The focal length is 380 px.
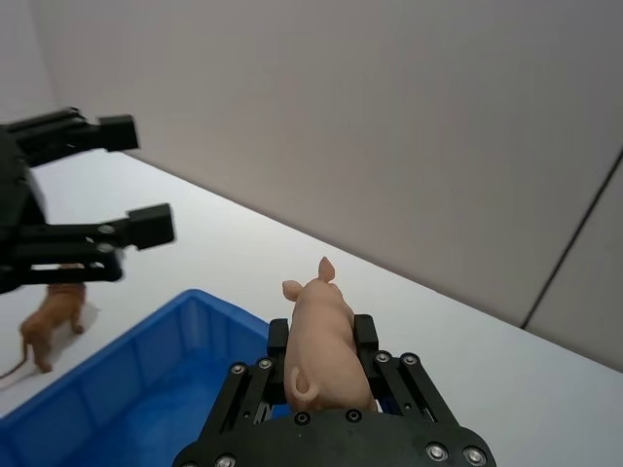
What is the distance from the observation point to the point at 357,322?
6.52 inches

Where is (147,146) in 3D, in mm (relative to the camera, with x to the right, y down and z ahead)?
(-310, -168, 730)

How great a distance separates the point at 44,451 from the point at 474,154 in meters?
0.465

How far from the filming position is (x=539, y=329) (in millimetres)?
461

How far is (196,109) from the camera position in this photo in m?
0.620

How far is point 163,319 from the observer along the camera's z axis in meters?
0.330

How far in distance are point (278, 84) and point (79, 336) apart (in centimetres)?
38.7

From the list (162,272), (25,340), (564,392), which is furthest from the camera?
(162,272)

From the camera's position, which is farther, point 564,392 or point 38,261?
point 564,392

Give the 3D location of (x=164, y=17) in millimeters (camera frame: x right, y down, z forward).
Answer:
(-218, -328, 574)

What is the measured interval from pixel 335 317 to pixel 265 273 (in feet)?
1.142

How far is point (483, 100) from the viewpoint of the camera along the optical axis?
393 millimetres

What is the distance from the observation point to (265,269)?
51.0 cm

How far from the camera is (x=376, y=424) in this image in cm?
11.3

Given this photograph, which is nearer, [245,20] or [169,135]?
[245,20]

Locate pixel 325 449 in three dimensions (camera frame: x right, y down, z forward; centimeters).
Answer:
(0.5, 6.0, 10.6)

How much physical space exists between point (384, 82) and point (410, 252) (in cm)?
22.0

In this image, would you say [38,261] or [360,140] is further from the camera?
[360,140]

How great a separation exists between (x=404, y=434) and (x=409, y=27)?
1.345 ft

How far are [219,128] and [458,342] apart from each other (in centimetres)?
46.3

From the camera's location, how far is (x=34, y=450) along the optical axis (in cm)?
25.9

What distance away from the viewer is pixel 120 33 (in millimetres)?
642

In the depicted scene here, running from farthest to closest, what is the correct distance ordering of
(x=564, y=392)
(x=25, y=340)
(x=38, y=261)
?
(x=564, y=392), (x=25, y=340), (x=38, y=261)
